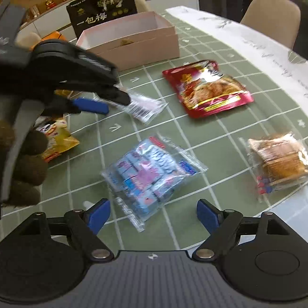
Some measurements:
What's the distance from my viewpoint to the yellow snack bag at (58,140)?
Close to 20.8 cm.
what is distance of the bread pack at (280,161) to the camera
Maybe 14.5 cm.
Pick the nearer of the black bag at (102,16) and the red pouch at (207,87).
The red pouch is closer.
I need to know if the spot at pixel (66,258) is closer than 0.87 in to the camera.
No.
